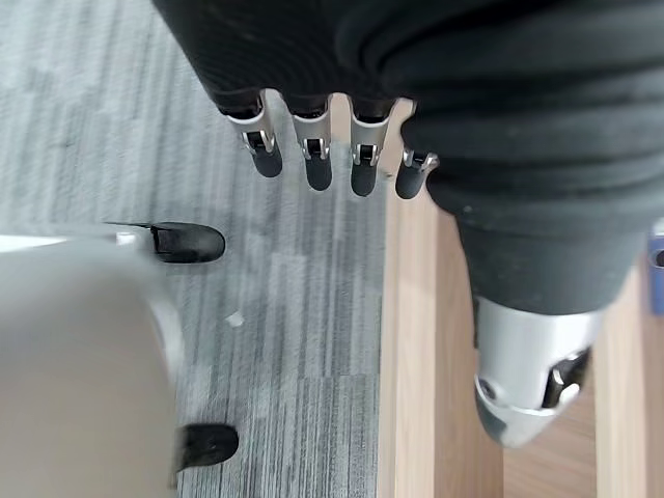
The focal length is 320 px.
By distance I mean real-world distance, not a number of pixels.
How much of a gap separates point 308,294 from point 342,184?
24.1 cm

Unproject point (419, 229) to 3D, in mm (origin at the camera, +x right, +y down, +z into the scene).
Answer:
(167, -77, 672)

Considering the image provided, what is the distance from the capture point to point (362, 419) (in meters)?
0.654

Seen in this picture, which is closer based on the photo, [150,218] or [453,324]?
[150,218]

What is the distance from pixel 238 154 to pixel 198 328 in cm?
31.5

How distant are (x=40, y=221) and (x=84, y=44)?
11.34 inches

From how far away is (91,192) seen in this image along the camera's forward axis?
49.5cm

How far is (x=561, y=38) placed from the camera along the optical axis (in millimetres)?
39

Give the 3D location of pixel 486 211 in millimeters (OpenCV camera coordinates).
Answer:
(25, -9, 55)

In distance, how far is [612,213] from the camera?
0.046m

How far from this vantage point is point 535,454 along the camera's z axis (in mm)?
655

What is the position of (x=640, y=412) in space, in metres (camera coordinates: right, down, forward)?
(0.321, 0.155, 0.343)

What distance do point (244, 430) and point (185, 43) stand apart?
1.988ft

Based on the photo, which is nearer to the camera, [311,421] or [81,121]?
[81,121]

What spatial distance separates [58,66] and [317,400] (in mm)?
690

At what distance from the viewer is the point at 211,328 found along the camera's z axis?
54.9cm

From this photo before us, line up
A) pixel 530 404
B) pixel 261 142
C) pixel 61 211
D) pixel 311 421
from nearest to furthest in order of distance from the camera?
pixel 530 404 → pixel 261 142 → pixel 61 211 → pixel 311 421

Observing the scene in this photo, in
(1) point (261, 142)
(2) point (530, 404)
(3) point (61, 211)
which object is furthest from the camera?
(3) point (61, 211)

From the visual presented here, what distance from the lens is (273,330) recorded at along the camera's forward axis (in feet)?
1.944

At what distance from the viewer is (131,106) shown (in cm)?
52.7

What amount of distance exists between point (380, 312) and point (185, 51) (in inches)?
25.68

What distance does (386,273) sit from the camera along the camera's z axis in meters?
0.685

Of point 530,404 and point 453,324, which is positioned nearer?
point 530,404
